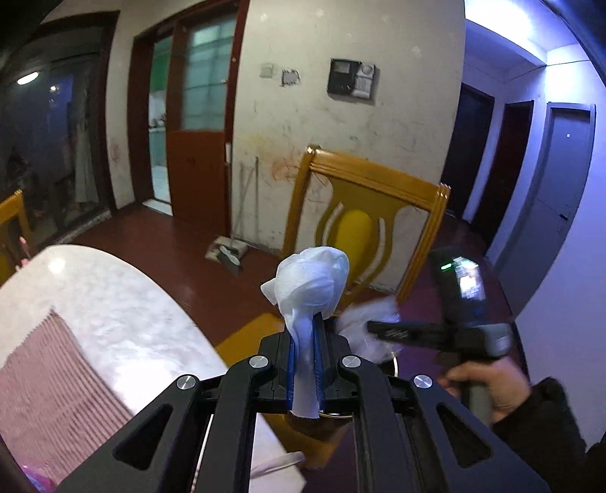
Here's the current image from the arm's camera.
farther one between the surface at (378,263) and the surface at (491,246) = The surface at (491,246).
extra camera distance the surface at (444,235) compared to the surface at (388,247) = 6.3 feet.
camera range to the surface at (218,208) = 6.0 feet.
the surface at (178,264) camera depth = 5.2 feet.
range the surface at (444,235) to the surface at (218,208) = 8.4 feet.
